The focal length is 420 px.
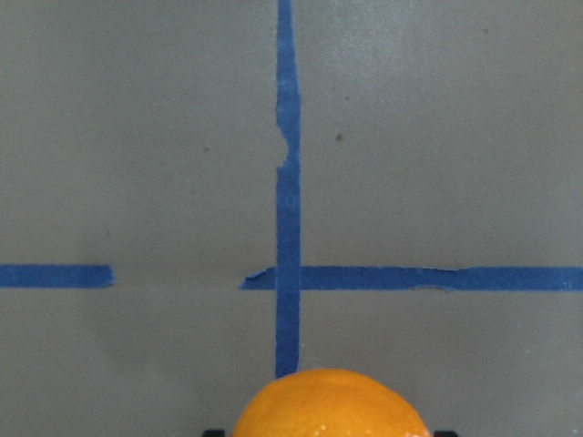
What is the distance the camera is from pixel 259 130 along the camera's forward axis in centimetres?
17.3

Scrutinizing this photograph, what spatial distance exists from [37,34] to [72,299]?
0.111 m

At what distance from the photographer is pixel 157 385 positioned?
17.1 cm

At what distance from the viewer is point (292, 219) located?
0.564ft

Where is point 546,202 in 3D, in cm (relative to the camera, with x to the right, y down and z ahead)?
(10.3, -0.6, 17.0)

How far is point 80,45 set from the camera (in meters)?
0.175

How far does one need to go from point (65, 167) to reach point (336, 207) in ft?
0.371

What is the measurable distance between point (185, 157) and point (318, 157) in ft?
0.179

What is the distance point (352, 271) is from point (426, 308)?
0.109ft

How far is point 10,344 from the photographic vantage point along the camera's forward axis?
0.173 meters

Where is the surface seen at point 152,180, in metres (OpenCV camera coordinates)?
(-0.058, -0.015, 0.173)

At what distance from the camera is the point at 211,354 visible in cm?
17.1

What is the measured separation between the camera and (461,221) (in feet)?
0.560

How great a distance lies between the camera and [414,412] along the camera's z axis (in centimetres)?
14.5

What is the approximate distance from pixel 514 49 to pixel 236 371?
174mm

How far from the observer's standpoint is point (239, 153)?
0.566 feet

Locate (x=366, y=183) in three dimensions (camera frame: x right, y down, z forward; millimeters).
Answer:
(30, -14, 172)

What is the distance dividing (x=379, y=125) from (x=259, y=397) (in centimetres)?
11.6
